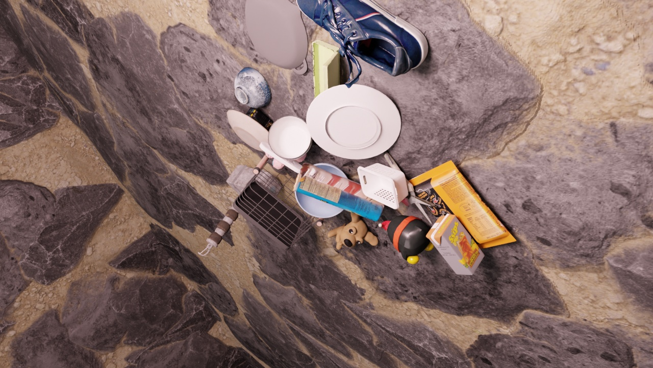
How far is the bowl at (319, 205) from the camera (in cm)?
126.2
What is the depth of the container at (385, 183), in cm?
109.6
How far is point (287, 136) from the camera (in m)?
1.19
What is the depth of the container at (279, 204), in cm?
134.0
